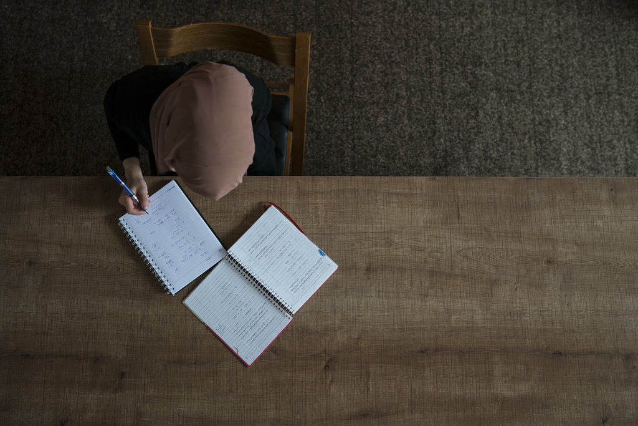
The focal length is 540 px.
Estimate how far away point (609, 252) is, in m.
1.289
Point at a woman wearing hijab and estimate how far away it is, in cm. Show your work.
Position in the image: (190, 126)
Endpoints: (108, 123), (268, 130)
Apparent size = √((268 − 108)² + (130 − 123)²) = 160 px
True size ≈ 32.6 cm
Depth = focal length × true size ÷ apparent size = 540 × 32.6 ÷ 160 = 110.0 cm
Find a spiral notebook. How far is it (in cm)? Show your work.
Position in the image: (260, 285)
Endpoints: (218, 337), (302, 233)
Apparent size = √((302 − 218)² + (337 − 233)²) = 134 px
True size ≈ 31.2 cm
Depth = focal length × true size ÷ apparent size = 540 × 31.2 ÷ 134 = 125.7 cm
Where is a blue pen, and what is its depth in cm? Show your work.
Position in the image: (125, 188)
Endpoints: (106, 166), (148, 213)
Apparent size = √((148 − 106)² + (213 − 166)²) = 63 px
True size ≈ 14.4 cm
Depth = focal length × true size ÷ apparent size = 540 × 14.4 ÷ 63 = 123.4 cm
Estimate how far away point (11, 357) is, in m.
1.206
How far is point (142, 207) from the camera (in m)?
1.262
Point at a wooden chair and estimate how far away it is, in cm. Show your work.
Position in the image: (257, 46)
Endpoints: (136, 20), (304, 111)
Apparent size = √((304 − 136)² + (111 − 20)²) = 191 px
True size ≈ 47.0 cm
Depth = focal length × true size ÷ apparent size = 540 × 47.0 ÷ 191 = 132.9 cm
